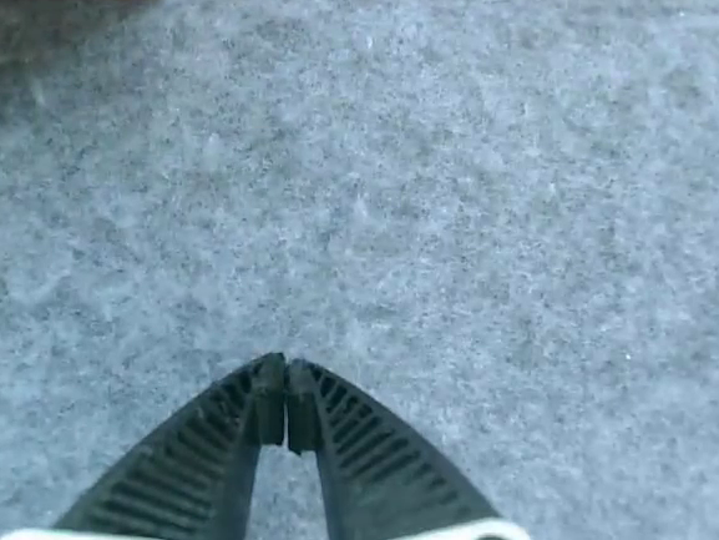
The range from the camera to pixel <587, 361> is 14.1 centimeters.
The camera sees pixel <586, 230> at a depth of 14.7 centimeters.
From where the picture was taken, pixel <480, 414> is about 13.4 centimeters away.
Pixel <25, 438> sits 13.4 centimeters from the camera.
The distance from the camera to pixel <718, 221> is 14.6 centimeters.
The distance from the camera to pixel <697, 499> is 13.5 centimeters.
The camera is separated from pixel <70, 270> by 14.1 centimeters.
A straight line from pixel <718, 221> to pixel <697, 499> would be 7.0 centimeters long.
